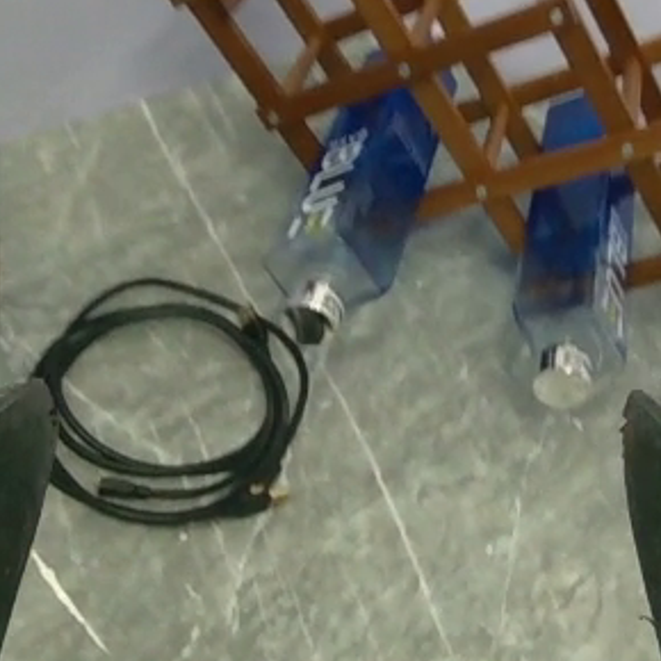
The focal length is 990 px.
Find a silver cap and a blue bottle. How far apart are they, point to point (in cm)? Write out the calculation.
Silver cap: pixel (561, 381), depth ≈ 58.9 cm
Blue bottle: pixel (333, 256), depth ≈ 59.0 cm
Gap across the image ≈ 15.5 cm
Depth gap = 59.0 - 58.9 = 0.1 cm
Total distance = √(gap across the image² + depth gap²) = √(15.5² + 0.1²) = 15.5 cm
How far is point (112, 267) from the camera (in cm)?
66.6
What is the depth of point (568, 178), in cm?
66.4
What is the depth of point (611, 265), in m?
0.65
